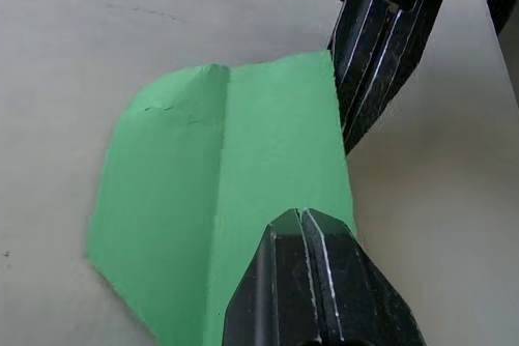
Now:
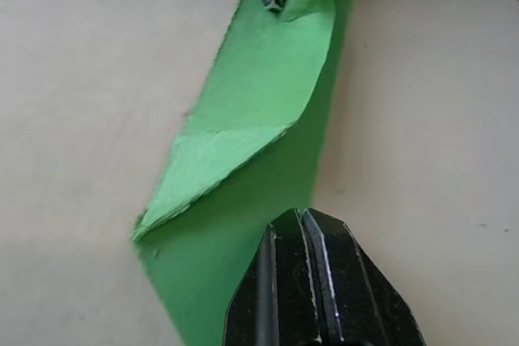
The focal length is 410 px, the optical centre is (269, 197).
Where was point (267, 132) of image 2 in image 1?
hidden
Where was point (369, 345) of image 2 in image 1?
on the gripper
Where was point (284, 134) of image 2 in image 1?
hidden
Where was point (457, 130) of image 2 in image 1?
[481, 272]
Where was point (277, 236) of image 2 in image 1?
on the gripper
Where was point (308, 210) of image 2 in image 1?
on the gripper
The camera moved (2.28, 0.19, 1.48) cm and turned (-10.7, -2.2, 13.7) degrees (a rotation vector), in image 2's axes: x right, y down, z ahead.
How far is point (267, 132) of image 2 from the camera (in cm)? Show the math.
Match in image 1: hidden, so can't triangulate
Depth by eye ≈ 10.9 cm
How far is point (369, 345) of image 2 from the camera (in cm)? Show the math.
Match in image 1: it moves with the camera, so can't triangulate
Depth by eye ≈ 5.7 cm
